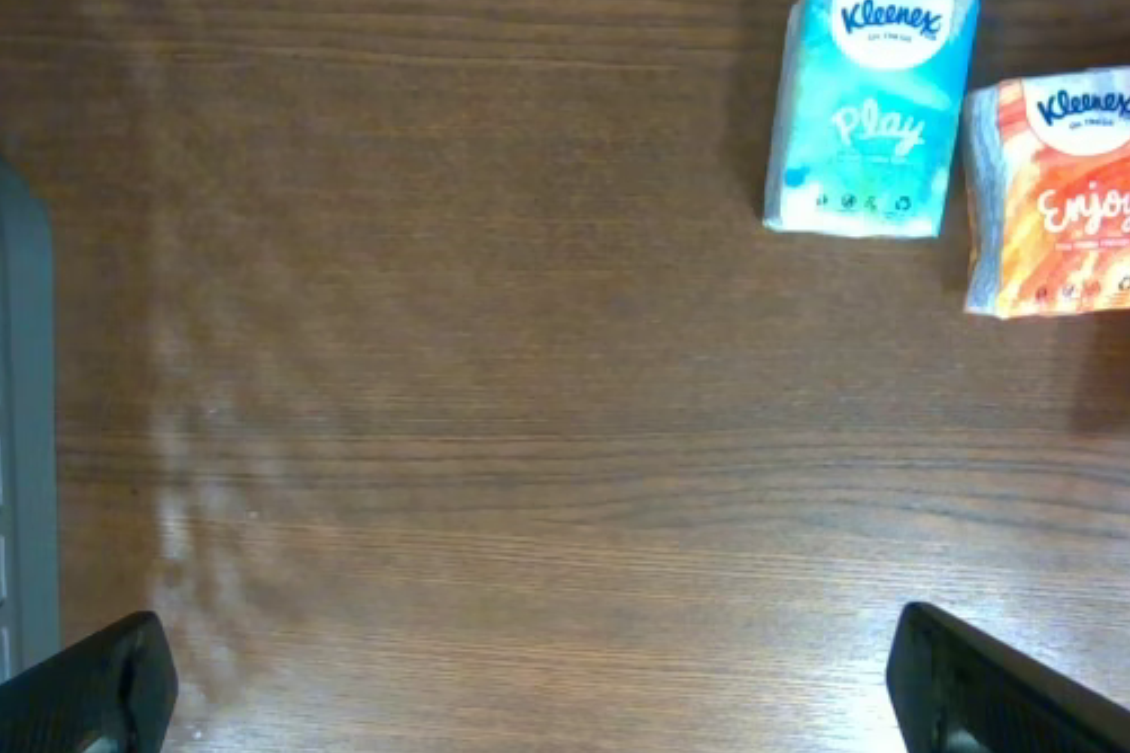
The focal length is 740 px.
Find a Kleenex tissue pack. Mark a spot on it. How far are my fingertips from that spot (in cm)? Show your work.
Where the fingertips would meet: pixel (530, 648), depth ≈ 9.5 cm
Kleenex tissue pack: pixel (878, 39), depth ≈ 22.6 cm
Forward = object depth − fingertip depth = 22.6 − 9.5 = 13.1 cm
Right of the fingertips ≈ 10.7 cm
Down from the fingertips ≈ -14.3 cm
Straight-line distance = √(forward² + right² + down²) = √(13.1² + 10.7² + (-14.3)²) = 22.1 cm
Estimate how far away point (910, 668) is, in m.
0.091
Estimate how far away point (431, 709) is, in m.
0.313
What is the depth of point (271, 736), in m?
0.322
